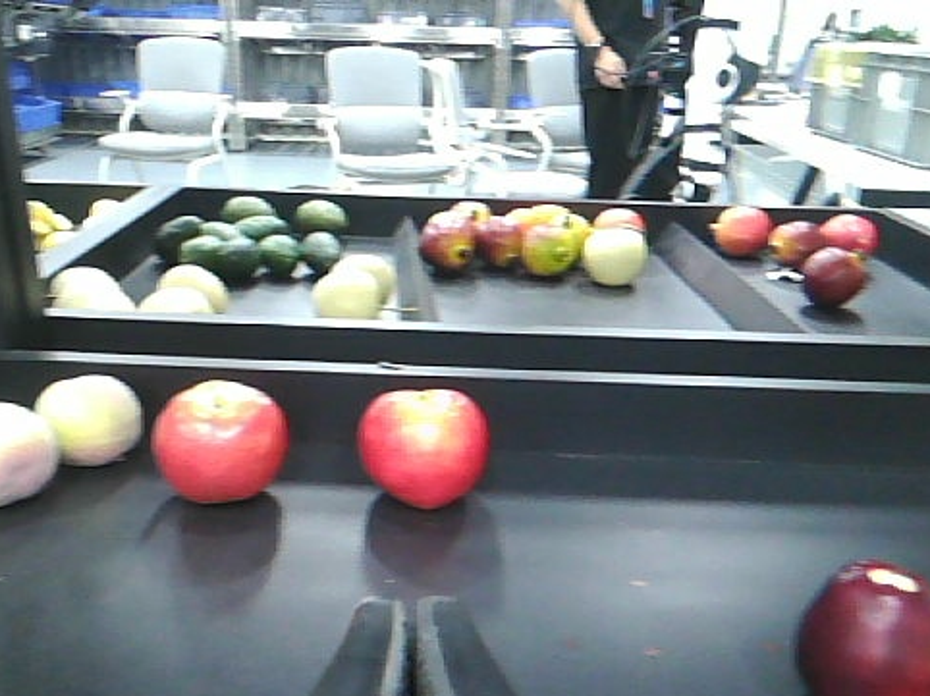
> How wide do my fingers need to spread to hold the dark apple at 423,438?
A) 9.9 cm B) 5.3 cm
A)
